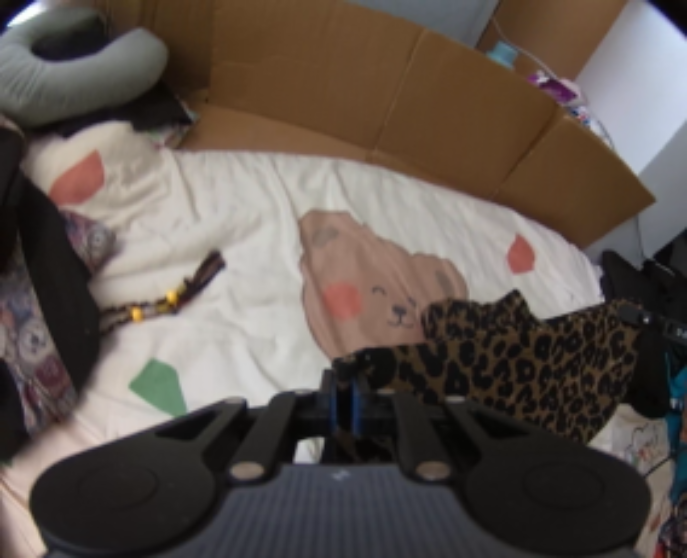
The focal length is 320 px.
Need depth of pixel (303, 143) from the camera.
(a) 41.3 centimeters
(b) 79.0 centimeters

a

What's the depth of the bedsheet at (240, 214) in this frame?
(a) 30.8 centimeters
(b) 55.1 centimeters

a

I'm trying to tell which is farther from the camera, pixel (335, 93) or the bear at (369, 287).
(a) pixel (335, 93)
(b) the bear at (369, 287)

a

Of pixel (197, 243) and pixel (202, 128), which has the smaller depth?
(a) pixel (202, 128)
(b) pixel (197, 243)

b

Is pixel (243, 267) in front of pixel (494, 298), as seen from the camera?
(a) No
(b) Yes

b

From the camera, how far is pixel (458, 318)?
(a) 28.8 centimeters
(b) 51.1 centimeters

a

